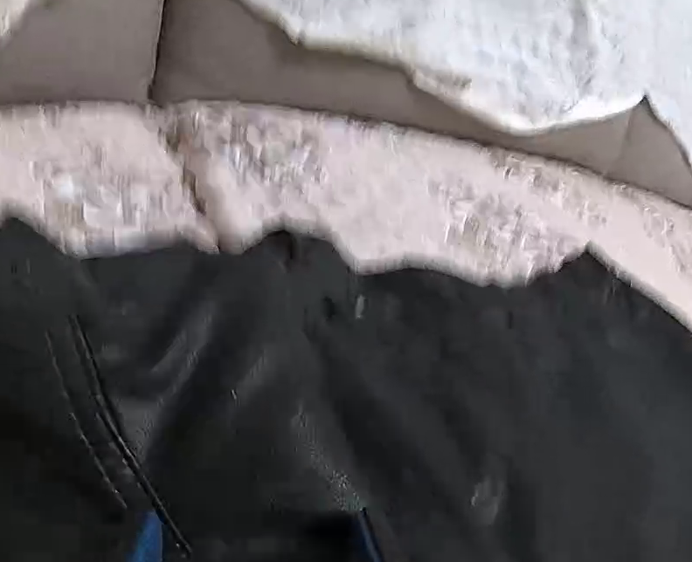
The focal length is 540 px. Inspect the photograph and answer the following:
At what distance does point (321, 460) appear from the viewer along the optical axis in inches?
5.70

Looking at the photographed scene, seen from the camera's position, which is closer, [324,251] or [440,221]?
[324,251]

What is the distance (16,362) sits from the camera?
12.9 centimetres

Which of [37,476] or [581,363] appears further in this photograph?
[581,363]

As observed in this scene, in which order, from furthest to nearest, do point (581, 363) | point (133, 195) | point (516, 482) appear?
point (133, 195) → point (581, 363) → point (516, 482)

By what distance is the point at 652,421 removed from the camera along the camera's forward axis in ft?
0.766

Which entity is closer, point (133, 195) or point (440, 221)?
point (133, 195)

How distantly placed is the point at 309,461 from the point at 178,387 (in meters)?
0.045

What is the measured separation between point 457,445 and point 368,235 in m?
0.203

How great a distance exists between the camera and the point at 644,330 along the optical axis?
29.3 centimetres

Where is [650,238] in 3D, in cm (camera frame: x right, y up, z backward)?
(38.6, 7.0, -60.4)

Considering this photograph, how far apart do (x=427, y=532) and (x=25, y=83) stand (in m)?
0.435

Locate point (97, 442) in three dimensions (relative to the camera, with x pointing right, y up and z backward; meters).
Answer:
(-0.063, -0.040, -0.122)

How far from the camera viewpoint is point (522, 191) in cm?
53.1

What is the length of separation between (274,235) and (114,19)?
27.6cm

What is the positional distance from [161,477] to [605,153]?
0.816 meters

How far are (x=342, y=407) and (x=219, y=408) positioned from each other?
40 mm

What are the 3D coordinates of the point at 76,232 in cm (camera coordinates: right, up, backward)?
(-14.1, 3.0, -26.1)

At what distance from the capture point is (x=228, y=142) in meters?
0.425

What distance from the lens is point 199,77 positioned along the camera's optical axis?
1.570 ft

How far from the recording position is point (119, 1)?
389 millimetres

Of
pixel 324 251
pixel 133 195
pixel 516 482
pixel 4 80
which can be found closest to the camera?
pixel 516 482

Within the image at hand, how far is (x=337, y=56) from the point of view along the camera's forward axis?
48.6 cm
